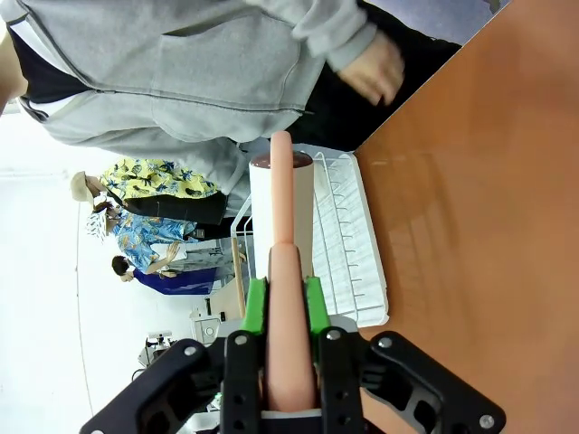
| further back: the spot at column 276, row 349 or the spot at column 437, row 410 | The spot at column 276, row 349. |
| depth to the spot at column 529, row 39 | 25 centimetres. |
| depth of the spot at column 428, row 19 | 115 centimetres. |
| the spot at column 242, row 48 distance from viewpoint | 40 centimetres. |
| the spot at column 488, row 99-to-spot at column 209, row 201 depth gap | 133 centimetres. |
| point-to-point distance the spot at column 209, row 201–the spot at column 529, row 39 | 156 centimetres. |
